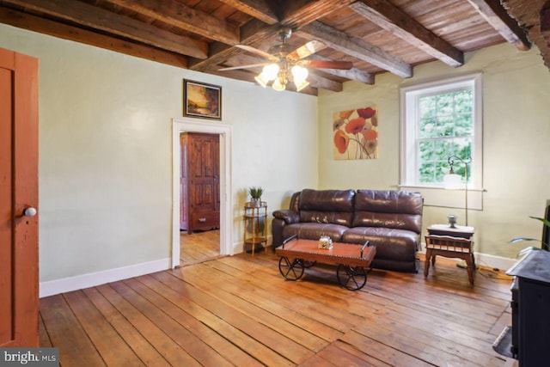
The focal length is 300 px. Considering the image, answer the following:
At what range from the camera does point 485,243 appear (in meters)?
3.92

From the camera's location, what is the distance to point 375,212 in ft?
14.5

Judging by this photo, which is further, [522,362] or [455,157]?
[455,157]

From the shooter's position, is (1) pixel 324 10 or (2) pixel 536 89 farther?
(2) pixel 536 89

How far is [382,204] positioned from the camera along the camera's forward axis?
4.36 metres

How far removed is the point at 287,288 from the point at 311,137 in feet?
10.5

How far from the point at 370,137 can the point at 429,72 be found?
124 centimetres

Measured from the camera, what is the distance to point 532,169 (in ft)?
11.7

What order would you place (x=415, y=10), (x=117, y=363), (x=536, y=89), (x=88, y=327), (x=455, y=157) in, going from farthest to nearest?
1. (x=455, y=157)
2. (x=536, y=89)
3. (x=415, y=10)
4. (x=88, y=327)
5. (x=117, y=363)

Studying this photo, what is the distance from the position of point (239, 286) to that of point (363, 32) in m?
3.16

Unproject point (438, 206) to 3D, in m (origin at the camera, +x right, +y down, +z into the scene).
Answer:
(2.36, 0.33, 4.33)

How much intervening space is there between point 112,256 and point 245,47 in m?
2.74

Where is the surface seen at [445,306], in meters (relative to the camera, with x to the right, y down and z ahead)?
(1.58, 1.14, 2.78)

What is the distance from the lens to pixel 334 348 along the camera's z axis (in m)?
2.13

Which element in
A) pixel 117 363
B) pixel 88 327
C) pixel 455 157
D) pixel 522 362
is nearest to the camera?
pixel 522 362

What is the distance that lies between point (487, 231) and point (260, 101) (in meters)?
3.70

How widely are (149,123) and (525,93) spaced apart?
4556 millimetres

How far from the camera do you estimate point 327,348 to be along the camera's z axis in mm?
2133

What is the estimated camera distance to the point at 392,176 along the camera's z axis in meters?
4.82

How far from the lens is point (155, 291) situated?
10.4 ft

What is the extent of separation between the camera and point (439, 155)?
14.5ft

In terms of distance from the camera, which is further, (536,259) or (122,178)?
(122,178)

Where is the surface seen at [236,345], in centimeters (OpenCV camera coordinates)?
(-28, 118, 219)
